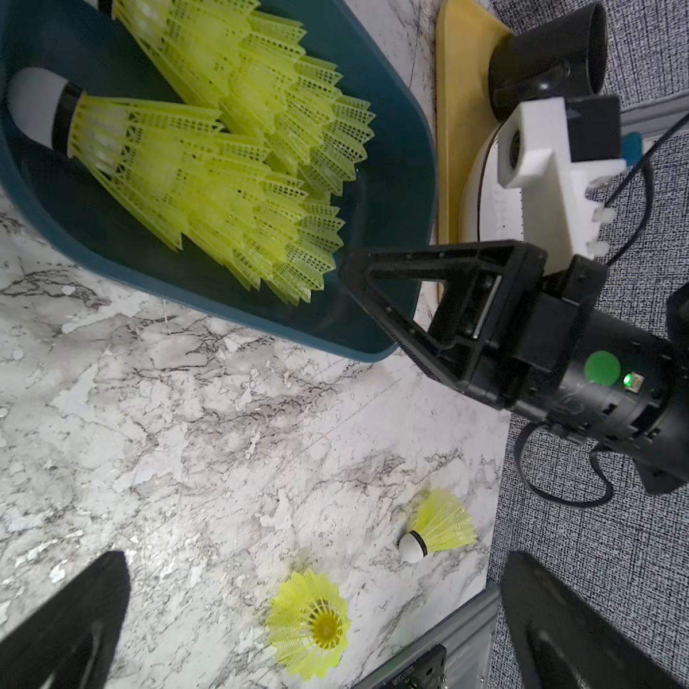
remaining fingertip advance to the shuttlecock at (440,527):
22.1 centimetres
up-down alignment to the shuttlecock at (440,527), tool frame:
24.9 centimetres down
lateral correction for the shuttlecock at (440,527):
right
